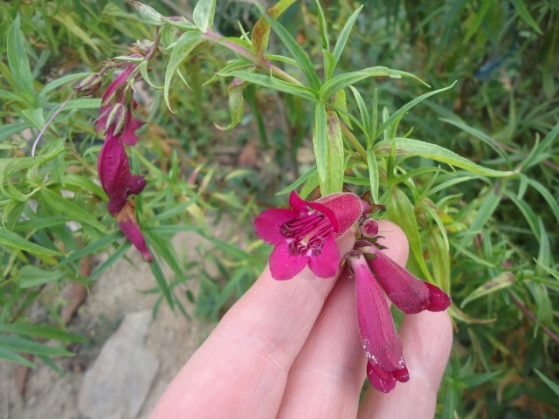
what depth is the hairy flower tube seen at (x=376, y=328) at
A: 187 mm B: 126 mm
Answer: A
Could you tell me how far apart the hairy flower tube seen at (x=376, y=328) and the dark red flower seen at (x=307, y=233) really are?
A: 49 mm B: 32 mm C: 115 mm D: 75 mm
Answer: B
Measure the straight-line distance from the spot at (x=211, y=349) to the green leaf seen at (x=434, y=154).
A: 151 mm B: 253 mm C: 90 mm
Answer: C
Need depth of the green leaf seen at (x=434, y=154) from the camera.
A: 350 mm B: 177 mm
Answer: B
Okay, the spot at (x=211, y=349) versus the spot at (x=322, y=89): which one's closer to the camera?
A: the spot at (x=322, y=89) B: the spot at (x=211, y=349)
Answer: A
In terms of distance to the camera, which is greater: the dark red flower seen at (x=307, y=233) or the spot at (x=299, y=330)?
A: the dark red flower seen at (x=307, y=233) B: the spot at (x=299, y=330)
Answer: B
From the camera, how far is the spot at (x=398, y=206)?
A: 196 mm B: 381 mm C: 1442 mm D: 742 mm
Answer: A
